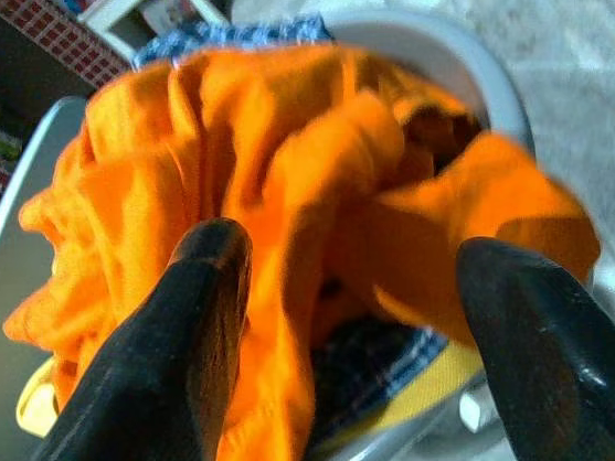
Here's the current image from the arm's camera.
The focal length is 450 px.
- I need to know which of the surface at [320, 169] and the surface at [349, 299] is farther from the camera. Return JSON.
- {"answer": "surface at [349, 299]"}
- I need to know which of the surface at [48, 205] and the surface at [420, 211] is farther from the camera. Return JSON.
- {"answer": "surface at [48, 205]"}
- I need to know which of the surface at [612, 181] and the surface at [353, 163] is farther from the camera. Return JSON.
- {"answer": "surface at [612, 181]"}
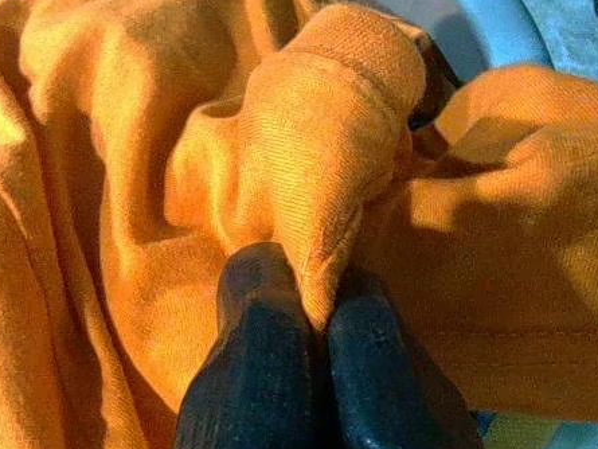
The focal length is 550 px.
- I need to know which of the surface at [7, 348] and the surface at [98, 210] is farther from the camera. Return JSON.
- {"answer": "surface at [98, 210]"}
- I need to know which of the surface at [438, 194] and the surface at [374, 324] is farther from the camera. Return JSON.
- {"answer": "surface at [438, 194]"}
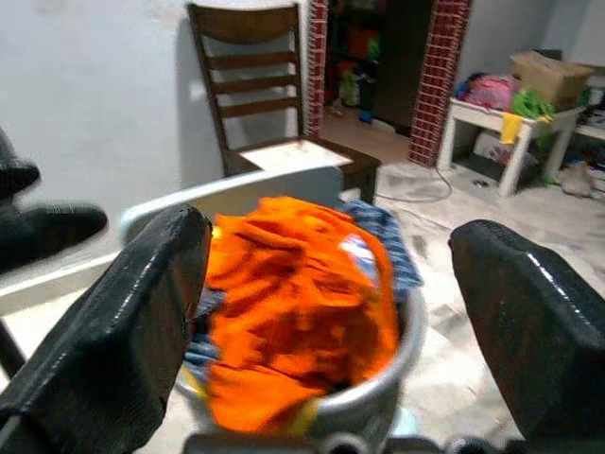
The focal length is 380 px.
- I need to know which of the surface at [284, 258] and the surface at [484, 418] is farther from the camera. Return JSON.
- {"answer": "surface at [484, 418]"}
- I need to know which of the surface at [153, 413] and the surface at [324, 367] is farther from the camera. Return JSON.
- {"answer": "surface at [324, 367]"}
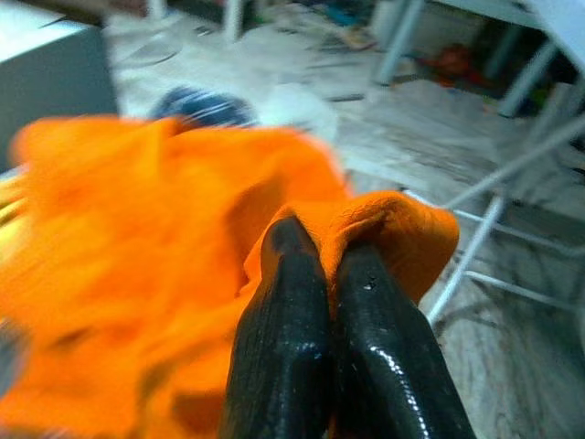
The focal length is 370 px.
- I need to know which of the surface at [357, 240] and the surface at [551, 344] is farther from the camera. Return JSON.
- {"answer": "surface at [551, 344]"}
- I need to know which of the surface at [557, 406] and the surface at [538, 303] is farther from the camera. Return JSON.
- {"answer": "surface at [538, 303]"}
